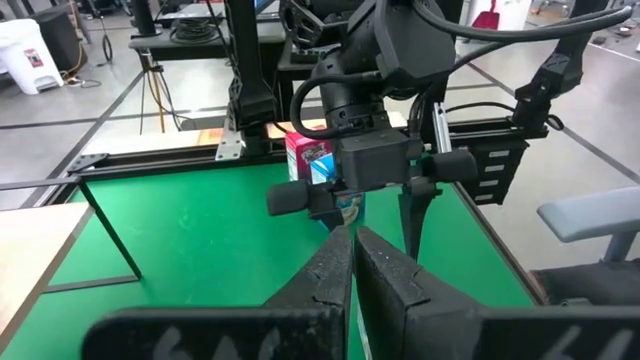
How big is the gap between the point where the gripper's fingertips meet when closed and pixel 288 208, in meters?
0.18

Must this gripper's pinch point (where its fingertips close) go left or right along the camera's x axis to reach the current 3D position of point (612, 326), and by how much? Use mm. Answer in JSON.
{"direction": "right", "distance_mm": 22}

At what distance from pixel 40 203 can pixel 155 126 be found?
2.29m

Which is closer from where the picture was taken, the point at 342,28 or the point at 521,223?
the point at 342,28

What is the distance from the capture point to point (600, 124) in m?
2.54

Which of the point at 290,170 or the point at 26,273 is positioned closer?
the point at 26,273

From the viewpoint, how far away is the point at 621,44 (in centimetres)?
403.1

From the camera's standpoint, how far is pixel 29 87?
321.0 cm

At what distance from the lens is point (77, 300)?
43.4 cm

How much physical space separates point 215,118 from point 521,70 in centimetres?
306.9

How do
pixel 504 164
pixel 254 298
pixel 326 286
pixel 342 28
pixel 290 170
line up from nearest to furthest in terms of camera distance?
pixel 326 286 < pixel 342 28 < pixel 254 298 < pixel 290 170 < pixel 504 164

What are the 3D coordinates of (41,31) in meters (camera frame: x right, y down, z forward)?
(-2.893, -1.561, 3.302)

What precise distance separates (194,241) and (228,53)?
0.32 metres

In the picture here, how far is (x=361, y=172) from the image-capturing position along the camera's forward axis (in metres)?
0.24

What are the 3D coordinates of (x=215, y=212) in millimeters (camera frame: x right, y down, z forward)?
(-186, 51, 563)

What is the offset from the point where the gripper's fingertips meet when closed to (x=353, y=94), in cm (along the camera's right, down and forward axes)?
(1.7, -9.8, 17.8)

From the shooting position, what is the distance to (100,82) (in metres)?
3.38

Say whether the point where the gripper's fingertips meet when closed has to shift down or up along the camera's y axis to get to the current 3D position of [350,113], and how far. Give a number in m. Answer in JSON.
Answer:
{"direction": "up", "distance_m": 0.081}

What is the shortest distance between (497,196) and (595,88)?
3281 millimetres

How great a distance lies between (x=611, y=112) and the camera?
2.69 m

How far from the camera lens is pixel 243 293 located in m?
0.43

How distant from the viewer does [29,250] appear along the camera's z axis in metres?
0.31

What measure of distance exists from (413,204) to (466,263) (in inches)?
9.14

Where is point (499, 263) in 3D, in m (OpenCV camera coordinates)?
(0.253, 0.115, 0.460)

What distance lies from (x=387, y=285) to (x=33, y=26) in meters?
4.40

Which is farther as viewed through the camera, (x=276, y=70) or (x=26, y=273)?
(x=276, y=70)

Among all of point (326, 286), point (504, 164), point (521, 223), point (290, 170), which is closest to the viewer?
point (326, 286)
